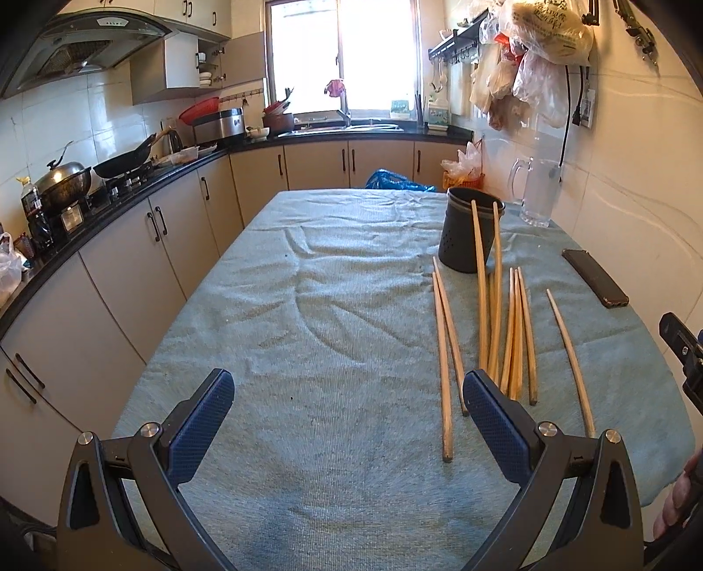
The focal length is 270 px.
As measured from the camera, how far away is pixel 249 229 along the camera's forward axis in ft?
1.545

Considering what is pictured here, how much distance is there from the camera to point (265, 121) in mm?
1514

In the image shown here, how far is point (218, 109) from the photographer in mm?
1558

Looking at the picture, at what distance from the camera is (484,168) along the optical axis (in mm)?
1141

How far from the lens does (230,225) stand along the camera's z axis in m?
1.494

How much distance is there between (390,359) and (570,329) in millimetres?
240

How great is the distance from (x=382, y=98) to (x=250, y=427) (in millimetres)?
2126

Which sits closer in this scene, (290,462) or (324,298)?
(290,462)

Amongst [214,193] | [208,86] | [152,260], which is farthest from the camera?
[208,86]

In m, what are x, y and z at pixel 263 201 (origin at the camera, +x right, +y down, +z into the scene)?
(-0.530, -0.568, 1.555)

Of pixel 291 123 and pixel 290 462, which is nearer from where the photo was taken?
pixel 290 462

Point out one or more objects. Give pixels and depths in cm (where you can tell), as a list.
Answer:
- dark grey utensil holder [470,233]
- blue-green tablecloth [308,308]: 29.8 cm

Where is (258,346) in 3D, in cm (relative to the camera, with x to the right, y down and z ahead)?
(-9.0, 5.3, 25.4)

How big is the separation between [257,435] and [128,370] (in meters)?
0.891

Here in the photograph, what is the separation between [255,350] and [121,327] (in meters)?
0.813

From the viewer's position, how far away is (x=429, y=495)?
0.140 metres

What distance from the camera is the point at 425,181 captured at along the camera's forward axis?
1418 millimetres

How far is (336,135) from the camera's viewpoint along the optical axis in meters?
1.295
